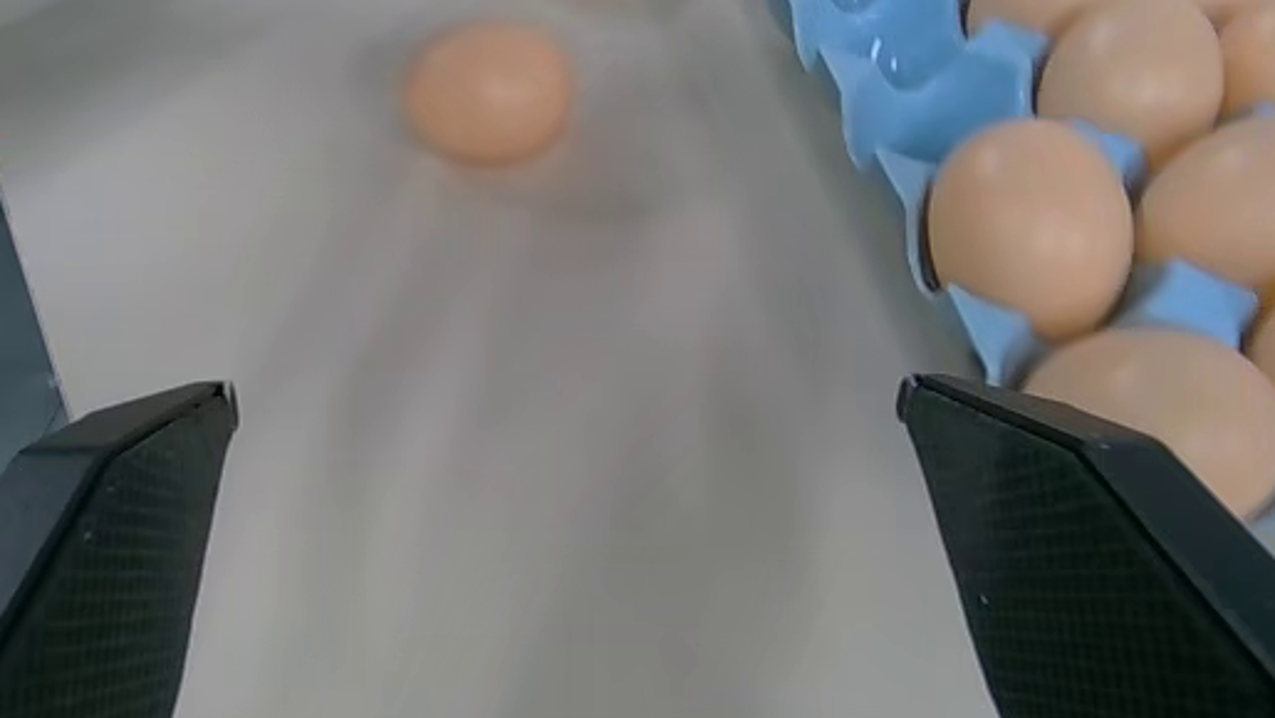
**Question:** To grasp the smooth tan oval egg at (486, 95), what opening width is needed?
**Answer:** 4.8 cm

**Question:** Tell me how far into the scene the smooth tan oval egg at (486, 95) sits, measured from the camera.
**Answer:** 26.9 cm

